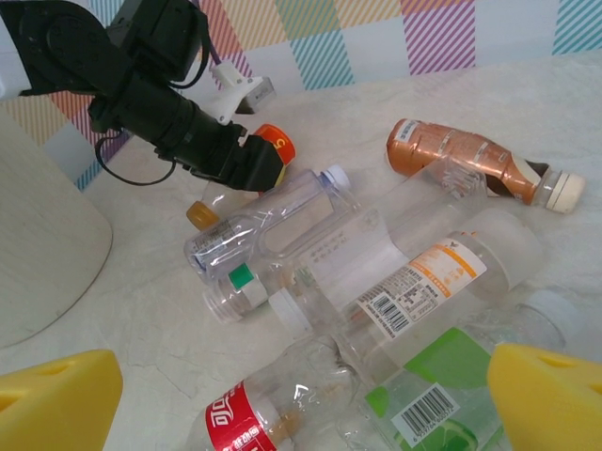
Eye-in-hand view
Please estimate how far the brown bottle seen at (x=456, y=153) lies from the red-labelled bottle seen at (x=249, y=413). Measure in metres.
Approximately 0.266 m.

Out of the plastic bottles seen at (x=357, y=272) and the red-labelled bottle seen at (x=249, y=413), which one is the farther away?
The plastic bottles.

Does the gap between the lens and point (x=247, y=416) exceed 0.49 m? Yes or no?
No.

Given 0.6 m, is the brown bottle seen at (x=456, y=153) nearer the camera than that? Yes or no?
Yes.

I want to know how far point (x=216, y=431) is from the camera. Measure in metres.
Approximately 0.229 m.

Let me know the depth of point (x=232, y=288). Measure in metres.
Approximately 0.322 m.

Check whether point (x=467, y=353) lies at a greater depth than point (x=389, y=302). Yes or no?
No.

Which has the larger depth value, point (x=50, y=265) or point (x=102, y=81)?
Point (x=50, y=265).

